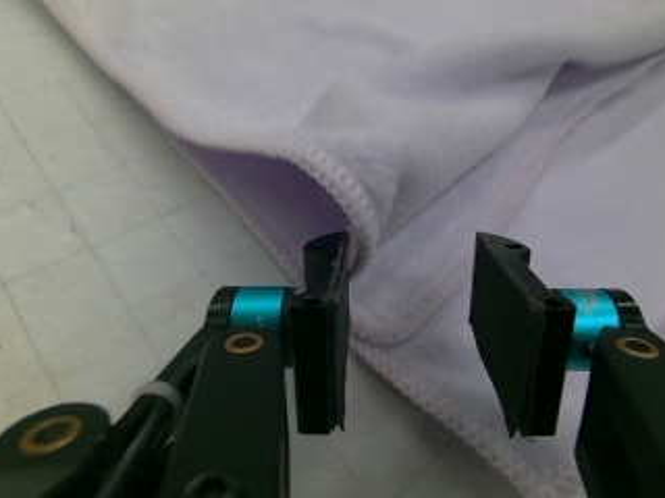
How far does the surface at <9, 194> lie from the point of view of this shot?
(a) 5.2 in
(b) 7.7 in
a

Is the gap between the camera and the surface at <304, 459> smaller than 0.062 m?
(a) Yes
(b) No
b

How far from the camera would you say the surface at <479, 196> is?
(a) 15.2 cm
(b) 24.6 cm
a

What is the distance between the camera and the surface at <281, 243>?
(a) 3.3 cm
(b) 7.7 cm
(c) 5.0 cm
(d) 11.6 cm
d

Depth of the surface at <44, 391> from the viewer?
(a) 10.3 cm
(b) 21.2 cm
a

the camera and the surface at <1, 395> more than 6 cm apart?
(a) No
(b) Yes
b

